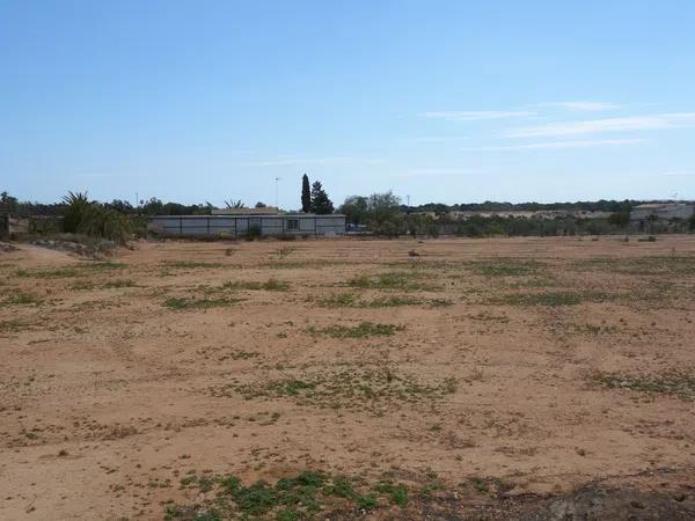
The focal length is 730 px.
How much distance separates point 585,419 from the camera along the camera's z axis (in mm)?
8492

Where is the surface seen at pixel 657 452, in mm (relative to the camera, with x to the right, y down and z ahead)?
(3088, 1910, 7293)

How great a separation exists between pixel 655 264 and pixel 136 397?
29.1m

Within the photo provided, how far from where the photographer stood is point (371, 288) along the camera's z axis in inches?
891

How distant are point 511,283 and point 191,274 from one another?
11922 millimetres

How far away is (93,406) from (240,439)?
2.42 metres

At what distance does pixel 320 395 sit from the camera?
952cm

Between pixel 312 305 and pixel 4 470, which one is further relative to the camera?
pixel 312 305

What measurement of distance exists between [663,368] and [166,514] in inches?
326

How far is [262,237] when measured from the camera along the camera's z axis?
71.2 metres

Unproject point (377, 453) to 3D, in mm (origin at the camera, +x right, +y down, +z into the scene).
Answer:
(293, 1914, 7262)

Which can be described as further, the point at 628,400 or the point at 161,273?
the point at 161,273

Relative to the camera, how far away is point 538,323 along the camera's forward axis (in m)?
15.6

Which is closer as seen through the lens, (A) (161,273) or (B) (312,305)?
(B) (312,305)

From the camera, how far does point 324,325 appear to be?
15.2 meters

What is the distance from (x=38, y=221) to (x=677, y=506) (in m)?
51.5

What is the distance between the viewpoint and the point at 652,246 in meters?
53.4

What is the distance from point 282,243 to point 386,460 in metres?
56.5

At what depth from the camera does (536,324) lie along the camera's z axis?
1548 centimetres

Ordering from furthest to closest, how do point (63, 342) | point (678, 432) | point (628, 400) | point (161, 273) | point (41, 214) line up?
1. point (41, 214)
2. point (161, 273)
3. point (63, 342)
4. point (628, 400)
5. point (678, 432)

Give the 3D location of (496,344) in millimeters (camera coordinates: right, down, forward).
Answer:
(2698, 1522, 13266)

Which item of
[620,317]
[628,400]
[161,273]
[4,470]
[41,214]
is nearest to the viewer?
[4,470]

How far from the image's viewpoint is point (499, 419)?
8.48m
